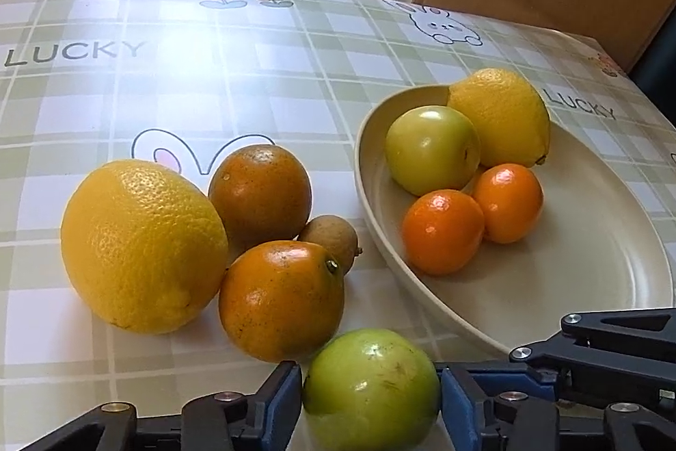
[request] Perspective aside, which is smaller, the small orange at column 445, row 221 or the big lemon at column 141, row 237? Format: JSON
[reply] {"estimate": "small orange"}
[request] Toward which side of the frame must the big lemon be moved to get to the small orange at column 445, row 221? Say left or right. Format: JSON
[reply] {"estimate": "right"}
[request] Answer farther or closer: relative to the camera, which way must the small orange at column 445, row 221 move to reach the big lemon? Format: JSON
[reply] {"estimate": "closer"}
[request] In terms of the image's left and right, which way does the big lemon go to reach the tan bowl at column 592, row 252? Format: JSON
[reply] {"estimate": "right"}
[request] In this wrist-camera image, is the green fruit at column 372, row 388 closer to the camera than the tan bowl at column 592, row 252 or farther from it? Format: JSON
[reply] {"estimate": "closer"}
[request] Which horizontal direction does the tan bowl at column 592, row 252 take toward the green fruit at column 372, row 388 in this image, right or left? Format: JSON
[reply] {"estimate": "left"}
